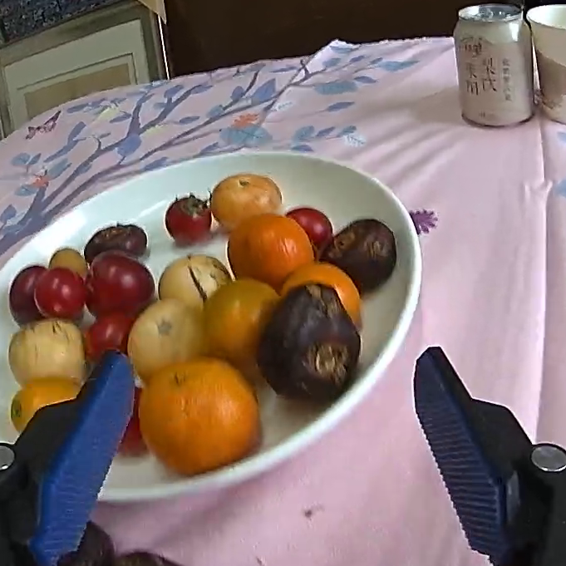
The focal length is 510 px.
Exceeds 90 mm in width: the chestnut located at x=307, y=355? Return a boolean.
False
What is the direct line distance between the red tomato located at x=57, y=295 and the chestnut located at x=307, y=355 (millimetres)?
135 mm.
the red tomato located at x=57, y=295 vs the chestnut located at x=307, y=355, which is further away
The red tomato.
